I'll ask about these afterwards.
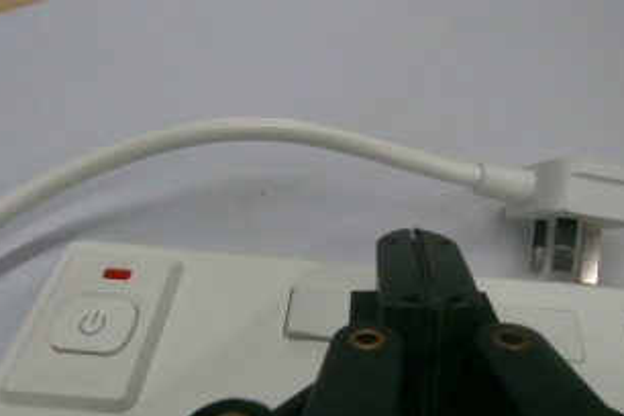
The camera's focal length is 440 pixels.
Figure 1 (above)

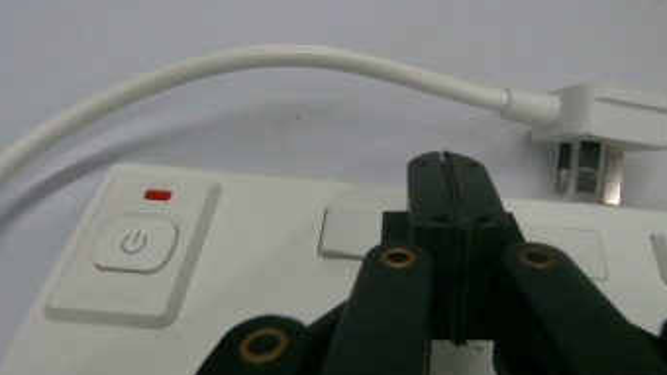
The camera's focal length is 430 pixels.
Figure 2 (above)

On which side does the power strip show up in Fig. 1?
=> left
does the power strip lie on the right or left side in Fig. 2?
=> left
